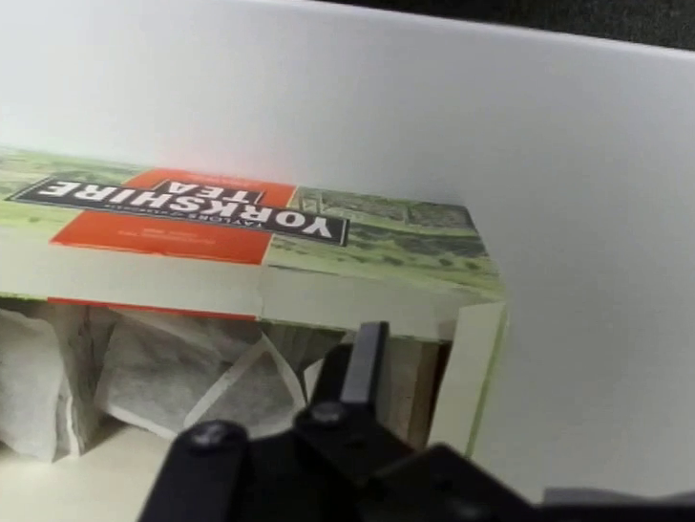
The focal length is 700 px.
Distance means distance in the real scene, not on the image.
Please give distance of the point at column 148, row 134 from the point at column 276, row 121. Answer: Best guess: 6.0 centimetres.
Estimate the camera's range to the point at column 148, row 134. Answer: The point at column 148, row 134 sits about 34.9 centimetres away.
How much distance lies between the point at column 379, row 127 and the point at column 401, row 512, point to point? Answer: The distance is about 26.7 centimetres.
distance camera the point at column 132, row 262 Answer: It's about 23.9 centimetres away.
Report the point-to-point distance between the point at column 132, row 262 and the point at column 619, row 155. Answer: Straight line: 23.3 centimetres.
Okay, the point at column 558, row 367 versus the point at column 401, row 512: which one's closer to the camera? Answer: Should be the point at column 401, row 512.
